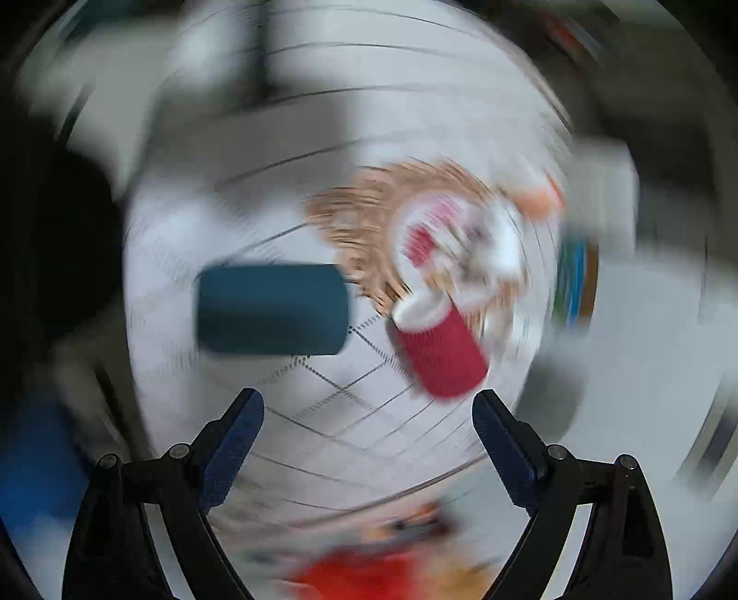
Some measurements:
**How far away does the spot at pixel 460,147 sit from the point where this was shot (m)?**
0.239 m

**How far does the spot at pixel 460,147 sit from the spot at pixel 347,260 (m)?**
0.168 m

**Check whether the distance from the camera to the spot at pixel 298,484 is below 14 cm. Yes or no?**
no

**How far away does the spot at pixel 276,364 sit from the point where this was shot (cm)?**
21.2 cm

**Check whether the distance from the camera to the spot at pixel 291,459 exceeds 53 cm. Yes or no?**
no

